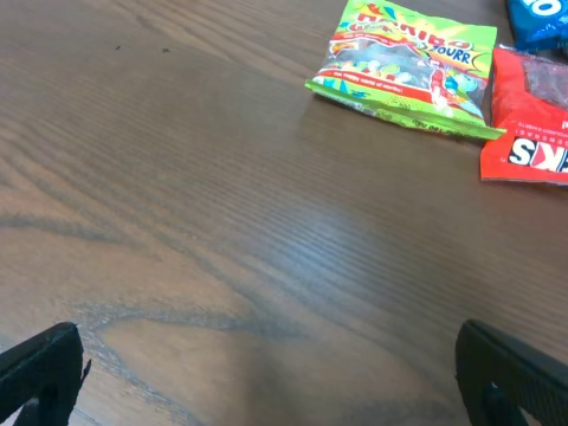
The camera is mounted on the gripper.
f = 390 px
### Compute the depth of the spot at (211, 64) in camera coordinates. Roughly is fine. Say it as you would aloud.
thirty-one centimetres

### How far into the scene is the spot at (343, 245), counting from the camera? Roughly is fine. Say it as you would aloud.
twenty-three centimetres

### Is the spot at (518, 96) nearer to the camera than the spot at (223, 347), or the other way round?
the spot at (223, 347)

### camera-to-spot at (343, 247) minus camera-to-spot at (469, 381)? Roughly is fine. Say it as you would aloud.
fourteen centimetres

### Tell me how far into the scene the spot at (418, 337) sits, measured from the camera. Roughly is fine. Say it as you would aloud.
twenty-one centimetres

